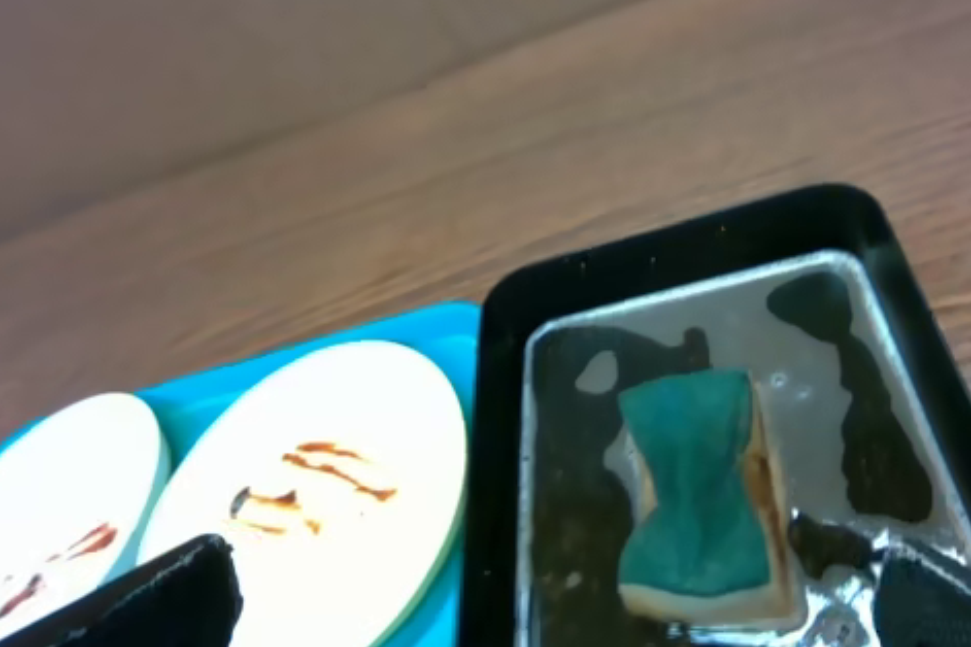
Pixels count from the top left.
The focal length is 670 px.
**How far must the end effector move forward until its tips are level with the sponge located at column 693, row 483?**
Approx. 0.131 m.

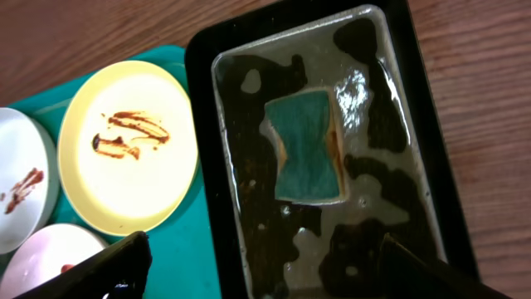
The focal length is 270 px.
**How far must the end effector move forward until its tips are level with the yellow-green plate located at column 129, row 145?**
Approx. 0.206 m.

